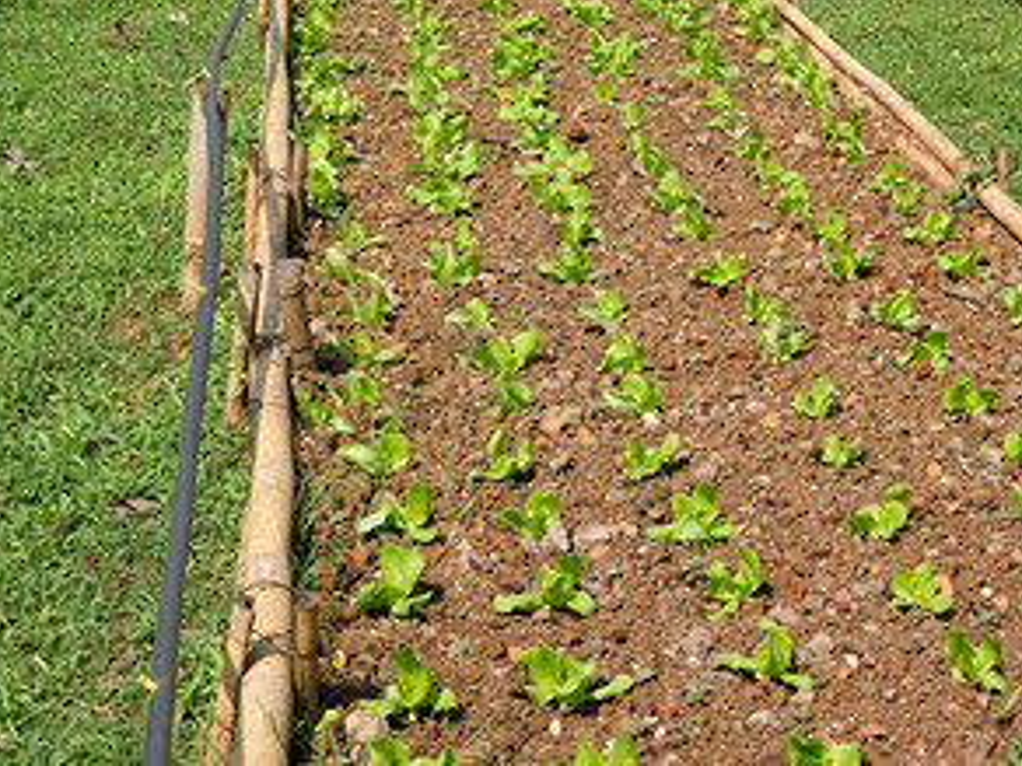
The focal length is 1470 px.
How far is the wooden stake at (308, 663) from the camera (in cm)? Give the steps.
Edge pixels: (306, 594), (308, 718)
Real size: about 31.8 cm
Size in pixels = sqrt((308 - 306)^2 + (718 - 594)^2) = 124 px
Depth = focal length * real size / size in pixels = 1470 * 31.8 / 124 = 377.0 cm
